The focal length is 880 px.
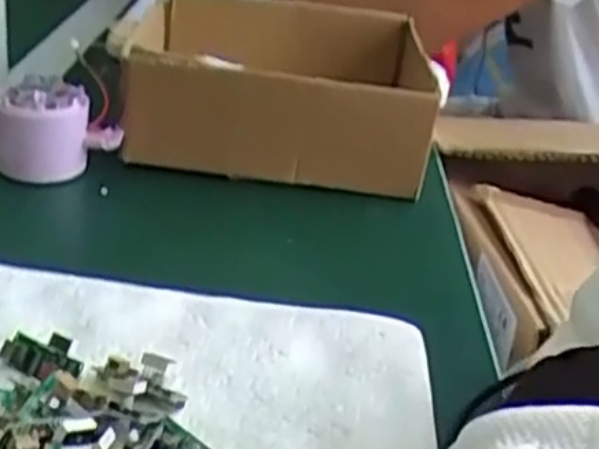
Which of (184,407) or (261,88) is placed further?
(261,88)

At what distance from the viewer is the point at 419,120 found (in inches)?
20.63

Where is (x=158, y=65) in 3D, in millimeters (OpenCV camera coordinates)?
(-84, -95, 521)

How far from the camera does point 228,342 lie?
1.261ft

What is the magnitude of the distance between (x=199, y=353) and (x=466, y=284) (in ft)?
0.536

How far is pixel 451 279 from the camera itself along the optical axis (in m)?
0.473

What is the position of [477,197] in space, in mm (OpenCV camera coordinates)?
(125, -19, 621)

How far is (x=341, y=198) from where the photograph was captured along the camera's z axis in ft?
1.791

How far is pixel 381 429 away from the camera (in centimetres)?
34.6

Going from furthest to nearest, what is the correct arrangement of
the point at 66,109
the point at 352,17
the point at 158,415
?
the point at 352,17 > the point at 66,109 > the point at 158,415

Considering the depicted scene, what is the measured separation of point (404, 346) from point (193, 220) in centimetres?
17.7

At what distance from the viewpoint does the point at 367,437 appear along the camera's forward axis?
0.340 metres

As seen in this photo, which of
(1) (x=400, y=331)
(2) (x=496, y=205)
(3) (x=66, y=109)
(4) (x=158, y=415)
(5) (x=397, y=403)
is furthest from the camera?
(2) (x=496, y=205)

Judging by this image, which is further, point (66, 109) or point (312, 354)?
point (66, 109)

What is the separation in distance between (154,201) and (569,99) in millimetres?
551

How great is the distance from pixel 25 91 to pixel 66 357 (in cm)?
21.4

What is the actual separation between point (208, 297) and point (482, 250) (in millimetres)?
212

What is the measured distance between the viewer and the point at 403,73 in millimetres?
670

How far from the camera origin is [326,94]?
1.682ft

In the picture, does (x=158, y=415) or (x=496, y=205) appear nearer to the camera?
(x=158, y=415)

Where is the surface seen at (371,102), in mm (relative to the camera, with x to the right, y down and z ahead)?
(42, -72, 516)

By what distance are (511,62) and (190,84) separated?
51.0cm

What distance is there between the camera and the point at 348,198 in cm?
54.7
